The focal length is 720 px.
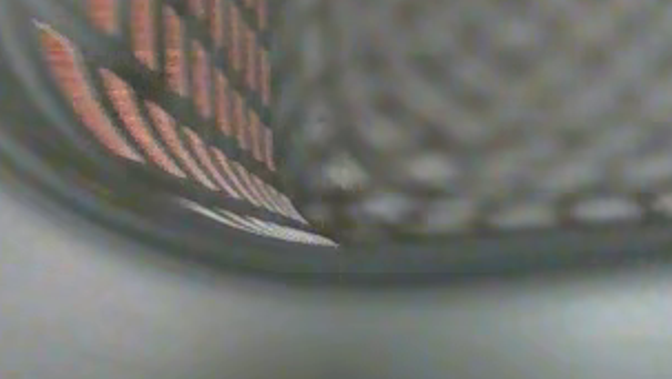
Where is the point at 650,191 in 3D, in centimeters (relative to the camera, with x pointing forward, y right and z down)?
(31.4, 14.0, 0.1)

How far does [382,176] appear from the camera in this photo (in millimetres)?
319

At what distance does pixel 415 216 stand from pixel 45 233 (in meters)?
0.26

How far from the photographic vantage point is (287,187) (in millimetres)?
319

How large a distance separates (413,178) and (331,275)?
256mm

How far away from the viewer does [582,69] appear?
0.33 m

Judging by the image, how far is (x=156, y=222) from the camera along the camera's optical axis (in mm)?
68

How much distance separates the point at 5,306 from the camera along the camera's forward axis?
0.06m

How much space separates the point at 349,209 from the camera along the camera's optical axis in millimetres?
317

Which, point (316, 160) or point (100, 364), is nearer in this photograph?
point (100, 364)

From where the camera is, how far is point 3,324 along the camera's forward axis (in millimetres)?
63

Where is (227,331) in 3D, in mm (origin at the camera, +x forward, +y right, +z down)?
(63, -9, 12)

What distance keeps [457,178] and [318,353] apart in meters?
0.26

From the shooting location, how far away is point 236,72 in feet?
1.08

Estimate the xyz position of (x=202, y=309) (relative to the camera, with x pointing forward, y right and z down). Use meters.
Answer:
(0.063, -0.011, 0.010)

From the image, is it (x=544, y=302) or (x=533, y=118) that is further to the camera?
(x=533, y=118)

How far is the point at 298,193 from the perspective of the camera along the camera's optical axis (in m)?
0.32

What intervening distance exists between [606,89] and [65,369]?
1.004ft

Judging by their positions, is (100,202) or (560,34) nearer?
(100,202)

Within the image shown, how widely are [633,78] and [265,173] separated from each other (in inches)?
6.82

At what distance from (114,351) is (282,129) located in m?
0.26
